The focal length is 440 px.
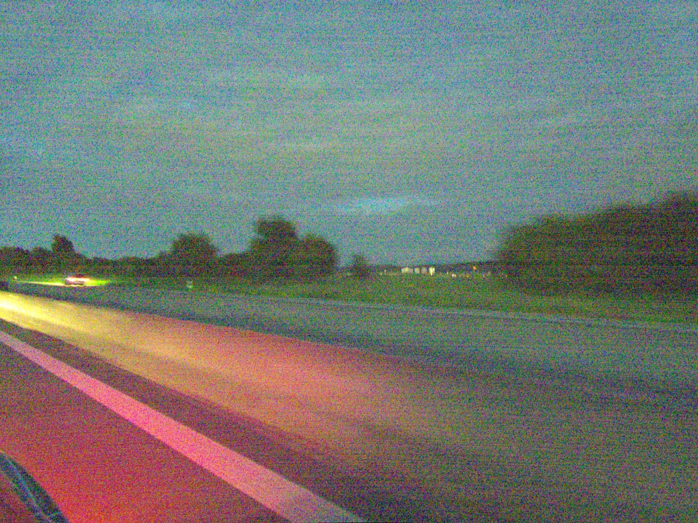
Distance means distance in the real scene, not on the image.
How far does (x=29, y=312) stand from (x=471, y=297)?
2066 centimetres

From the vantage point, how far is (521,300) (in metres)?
23.5

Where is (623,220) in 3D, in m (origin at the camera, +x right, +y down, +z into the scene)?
(14.80, -2.15, 22.94)

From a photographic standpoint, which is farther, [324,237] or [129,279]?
[129,279]

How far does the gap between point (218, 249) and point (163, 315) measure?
46018mm

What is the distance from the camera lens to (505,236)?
28.6m

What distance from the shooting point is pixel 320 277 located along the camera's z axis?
39742 millimetres

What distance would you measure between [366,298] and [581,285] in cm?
1347

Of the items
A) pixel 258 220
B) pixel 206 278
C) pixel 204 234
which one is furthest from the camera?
pixel 204 234

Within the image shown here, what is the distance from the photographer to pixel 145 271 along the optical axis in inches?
2682

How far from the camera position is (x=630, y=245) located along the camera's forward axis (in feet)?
74.0

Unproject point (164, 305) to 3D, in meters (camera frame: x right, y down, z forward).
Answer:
(-5.82, 1.34, 14.00)

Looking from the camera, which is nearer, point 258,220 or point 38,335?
point 38,335

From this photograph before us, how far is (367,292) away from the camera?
30.8 metres

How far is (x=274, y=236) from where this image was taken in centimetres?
4523

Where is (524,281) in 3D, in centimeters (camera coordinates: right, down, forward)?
(1089, 122, 2666)

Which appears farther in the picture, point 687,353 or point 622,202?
point 622,202

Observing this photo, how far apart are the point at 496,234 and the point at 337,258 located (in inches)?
674

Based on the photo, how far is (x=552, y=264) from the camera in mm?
24897

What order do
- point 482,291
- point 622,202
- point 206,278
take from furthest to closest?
point 206,278 → point 482,291 → point 622,202

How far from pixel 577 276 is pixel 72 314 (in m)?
23.5

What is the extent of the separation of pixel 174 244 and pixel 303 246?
2842cm

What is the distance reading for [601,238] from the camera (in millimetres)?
23410
